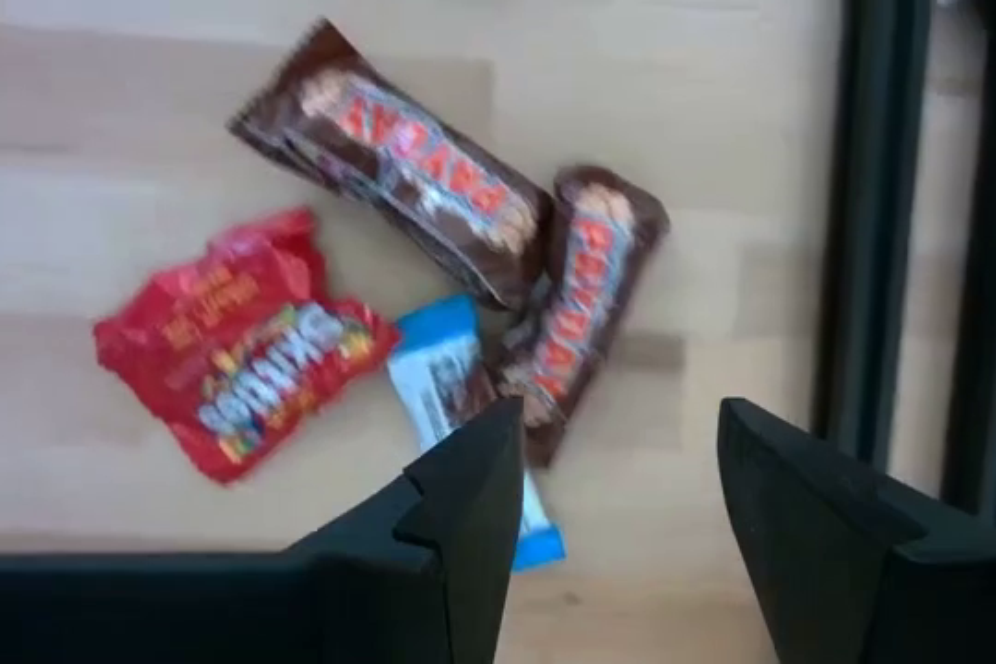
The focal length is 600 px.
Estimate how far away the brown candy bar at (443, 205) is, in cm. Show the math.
Real size ≈ 9.5 cm
Opposite edges: (276, 74), (535, 277)
Apparent size = √((535 − 276)² + (277 − 74)²) = 329 px
Depth = focal length × real size / apparent size = 600 × 9.5 / 329 = 17.3 cm
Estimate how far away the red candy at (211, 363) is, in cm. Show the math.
Real size ≈ 7.2 cm
Opposite edges: (151, 412), (323, 276)
Apparent size = √((323 − 151)² + (412 − 276)²) = 219 px
Depth = focal length × real size / apparent size = 600 × 7.2 / 219 = 19.7 cm
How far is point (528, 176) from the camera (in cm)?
19.8
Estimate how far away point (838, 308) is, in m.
0.206
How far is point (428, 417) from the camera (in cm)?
19.4
